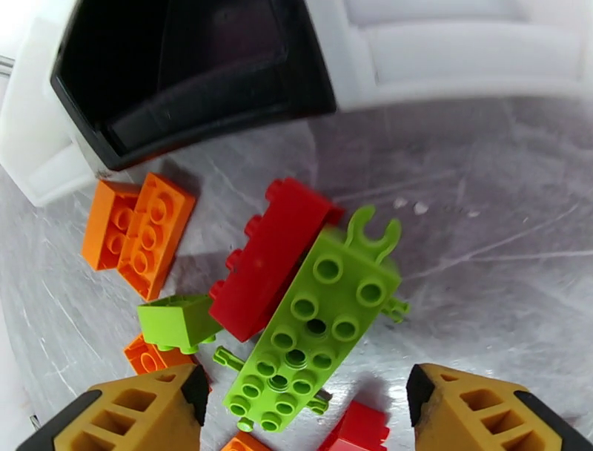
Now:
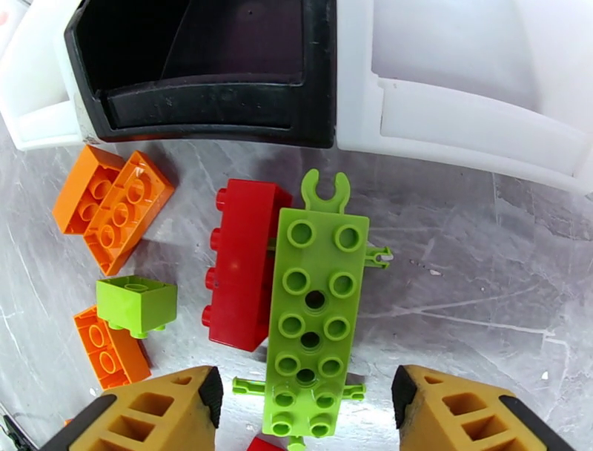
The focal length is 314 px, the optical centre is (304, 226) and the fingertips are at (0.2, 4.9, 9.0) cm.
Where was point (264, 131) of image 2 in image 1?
[265, 113]
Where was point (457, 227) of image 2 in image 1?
[483, 162]
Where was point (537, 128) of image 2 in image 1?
[531, 39]
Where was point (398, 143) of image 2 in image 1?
[397, 90]
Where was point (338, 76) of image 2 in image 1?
[318, 37]
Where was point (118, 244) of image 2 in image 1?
[153, 267]
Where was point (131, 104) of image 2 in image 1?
[132, 127]
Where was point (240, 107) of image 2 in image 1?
[235, 97]
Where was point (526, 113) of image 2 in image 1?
[516, 26]
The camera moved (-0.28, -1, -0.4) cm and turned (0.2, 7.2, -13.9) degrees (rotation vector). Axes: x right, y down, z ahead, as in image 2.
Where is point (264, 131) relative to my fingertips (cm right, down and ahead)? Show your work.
In image 1: (265, 113)
Lens distortion: small, but the point shifts too little to triangulate reliably
Depth by eye ≈ 11.2 cm
Right of the camera = (x - centre x) * depth / focal length = (264 - 304) * 11.2 / 314 = -1.4 cm
Down from the camera = (y - centre y) * depth / focal length = (131 - 226) * 11.2 / 314 = -3.4 cm
From the fingertips = (right, down, depth) - fingertips = (-1.4, -3.4, 11.2) - (0.2, 4.9, 9.0) = (-1.6, -8.3, 2.2) cm
If I closed now, would that point be between the fingertips? no
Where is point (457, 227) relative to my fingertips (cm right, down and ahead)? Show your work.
In image 1: (483, 162)
Lens distortion: too large to triangulate
Depth by eye ≈ 12.8 cm
Right of the camera ≈ 6.9 cm
Down from the camera ≈ 0.0 cm
From the fingertips = (right, down, depth) - fingertips = (6.9, 0.0, 12.8) - (0.2, 4.9, 9.0) = (6.7, -4.9, 3.8) cm
If I closed now, would that point be between the fingertips? no
